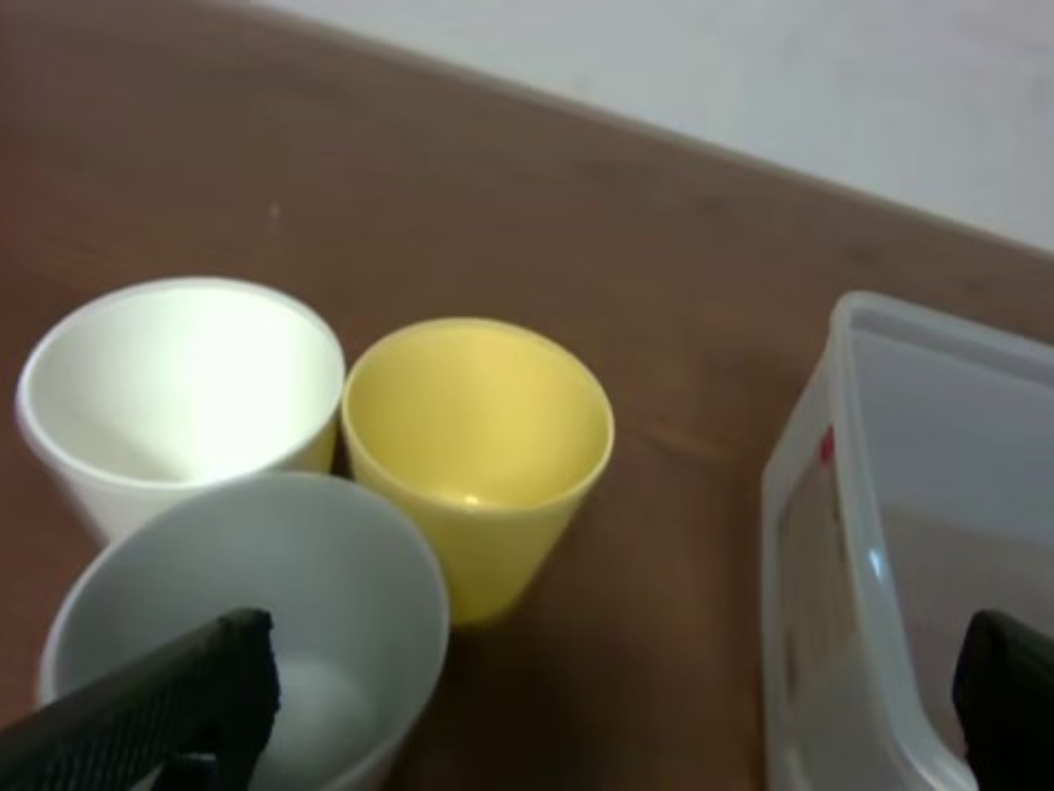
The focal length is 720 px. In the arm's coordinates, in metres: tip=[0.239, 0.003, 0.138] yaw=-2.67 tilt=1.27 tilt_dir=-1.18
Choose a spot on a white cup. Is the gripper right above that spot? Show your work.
White cup: pixel (178, 387)
Spot straight below the gripper: below the image
Offset right in the image ≈ -0.115 m
Offset up in the image ≈ 0.122 m
Image right, in the arm's axes = (cos(yaw), sin(yaw)) = (cos(-2.67), sin(-2.67)) = (-0.891, -0.454)
Image up, in the arm's axes = (-sin(yaw), cos(yaw)) = (0.454, -0.891)
Move = offset right · image right + offset up · image up = -0.115 · (-0.891, -0.454) + 0.122 · (0.454, -0.891) = (0.158, -0.056) m
Target = tip + move = (0.239, 0.003) + (0.158, -0.056) = (0.397, -0.053) m
Length of the move = √(0.158² + (-0.056)²) = 0.168 m
Lined up (within 0.02 m)? 0.168 ≥ 0.02, so no
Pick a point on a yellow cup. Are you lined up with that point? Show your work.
Yellow cup: pixel (477, 409)
Spot straight below the gripper: below the image
Offset right in the image ≈ -0.021 m
Offset up in the image ≈ 0.137 m
Image right, in the arm's axes = (cos(yaw), sin(yaw)) = (cos(-2.67), sin(-2.67)) = (-0.891, -0.454)
Image up, in the arm's axes = (-sin(yaw), cos(yaw)) = (0.454, -0.891)
Move = offset right · image right + offset up · image up = -0.021 · (-0.891, -0.454) + 0.137 · (0.454, -0.891) = (0.081, -0.113) m
Target = tip + move = (0.239, 0.003) + (0.081, -0.113) = (0.320, -0.110) m
Length of the move = √(0.081² + (-0.113)²) = 0.139 m
Lined up (within 0.02 m)? 0.139 ≥ 0.02, so no
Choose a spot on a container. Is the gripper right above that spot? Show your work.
Container: pixel (1004, 475)
Spot straight below the gripper: below the image
Offset right in the image ≈ 0.219 m
Offset up in the image ≈ 0.169 m
Image right, in the arm's axes = (cos(yaw), sin(yaw)) = (cos(-2.67), sin(-2.67)) = (-0.891, -0.454)
Image up, in the arm's axes = (-sin(yaw), cos(yaw)) = (0.454, -0.891)
Move = offset right · image right + offset up · image up = 0.219 · (-0.891, -0.454) + 0.169 · (0.454, -0.891) = (-0.118, -0.250) m
Target = tip + move = (0.239, 0.003) + (-0.118, -0.250) = (0.121, -0.247) m
Length of the move = √((-0.118)² + (-0.250)²) = 0.276 m
Lined up (within 0.02 m)? 0.276 ≥ 0.02, so no
